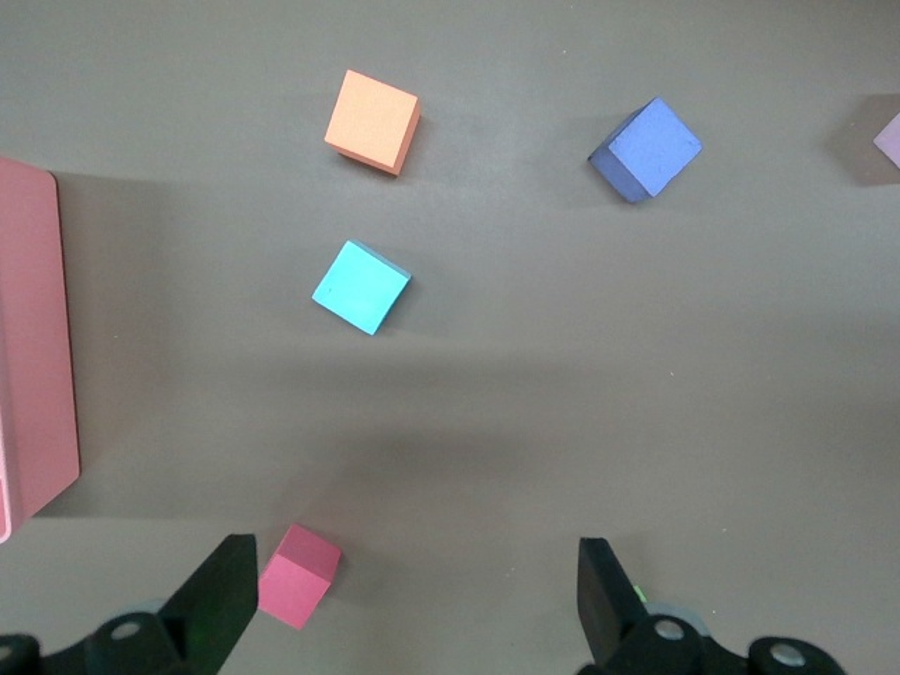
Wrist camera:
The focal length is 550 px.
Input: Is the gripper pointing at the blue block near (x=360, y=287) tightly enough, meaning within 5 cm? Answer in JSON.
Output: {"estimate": false}
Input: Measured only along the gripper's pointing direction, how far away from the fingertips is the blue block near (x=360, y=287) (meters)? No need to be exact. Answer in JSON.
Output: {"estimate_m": 0.31}
